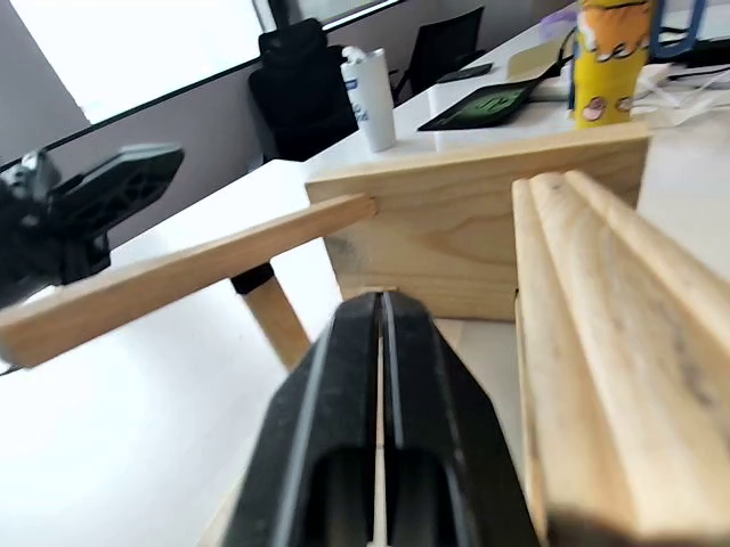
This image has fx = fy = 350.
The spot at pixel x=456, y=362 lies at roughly 3 in from the camera.
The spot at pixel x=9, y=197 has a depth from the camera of 7 in.
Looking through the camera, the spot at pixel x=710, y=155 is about 15 in away.
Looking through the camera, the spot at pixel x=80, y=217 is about 8 in away.
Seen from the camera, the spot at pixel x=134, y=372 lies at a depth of 16 in.
